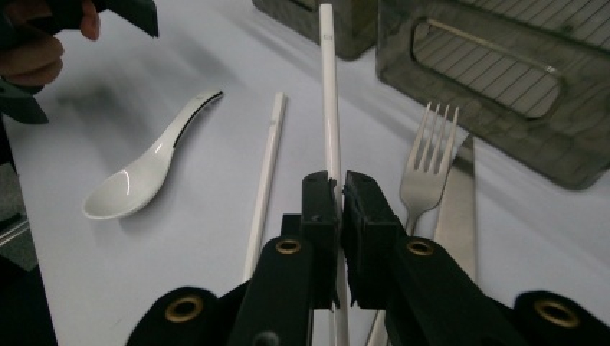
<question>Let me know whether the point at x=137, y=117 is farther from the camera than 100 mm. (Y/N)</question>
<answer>Y</answer>
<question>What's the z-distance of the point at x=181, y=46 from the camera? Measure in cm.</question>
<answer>31.3</answer>
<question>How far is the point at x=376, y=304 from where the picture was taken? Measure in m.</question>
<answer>0.077</answer>
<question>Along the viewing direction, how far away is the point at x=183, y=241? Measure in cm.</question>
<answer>19.4</answer>
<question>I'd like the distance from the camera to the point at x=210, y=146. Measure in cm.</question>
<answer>23.3</answer>
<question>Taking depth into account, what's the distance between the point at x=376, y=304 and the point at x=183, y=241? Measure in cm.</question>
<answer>15.0</answer>
